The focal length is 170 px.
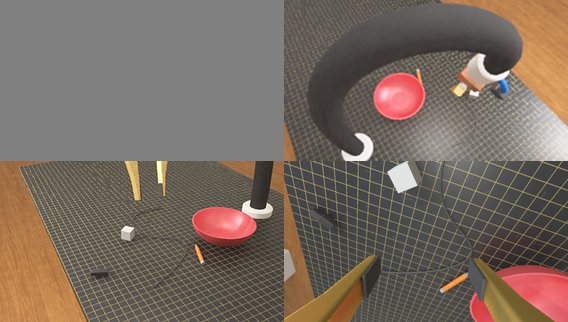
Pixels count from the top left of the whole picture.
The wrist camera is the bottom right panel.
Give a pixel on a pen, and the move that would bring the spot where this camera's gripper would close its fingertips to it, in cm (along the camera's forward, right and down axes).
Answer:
[454, 283], offset (16.8, 5.4, 5.6)

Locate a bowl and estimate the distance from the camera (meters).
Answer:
(532, 291), 0.290 meters

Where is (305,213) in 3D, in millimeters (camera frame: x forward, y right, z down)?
(295, -211, -50)

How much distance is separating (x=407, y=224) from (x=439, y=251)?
0.233ft

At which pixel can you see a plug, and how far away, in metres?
[324,218], 0.277 metres

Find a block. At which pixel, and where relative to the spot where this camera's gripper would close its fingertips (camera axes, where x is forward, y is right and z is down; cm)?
[405, 176], offset (5.4, -2.3, -9.5)

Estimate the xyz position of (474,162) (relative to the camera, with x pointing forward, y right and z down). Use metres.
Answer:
(0.197, 0.057, -0.093)

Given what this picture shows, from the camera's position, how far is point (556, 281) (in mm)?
260

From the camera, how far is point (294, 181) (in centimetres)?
26.2

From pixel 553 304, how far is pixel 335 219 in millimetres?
396

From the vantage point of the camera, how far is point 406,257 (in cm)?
30.9

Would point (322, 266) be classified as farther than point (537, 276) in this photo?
Yes

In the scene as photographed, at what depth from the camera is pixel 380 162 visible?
219 millimetres

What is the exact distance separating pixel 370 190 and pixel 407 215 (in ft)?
0.211

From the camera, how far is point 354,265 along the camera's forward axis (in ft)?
1.158

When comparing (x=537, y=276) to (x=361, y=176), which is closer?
(x=361, y=176)

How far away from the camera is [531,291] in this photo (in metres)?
0.291

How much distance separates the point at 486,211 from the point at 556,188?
0.081 m

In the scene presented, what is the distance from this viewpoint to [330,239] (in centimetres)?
32.1

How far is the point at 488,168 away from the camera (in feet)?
0.649
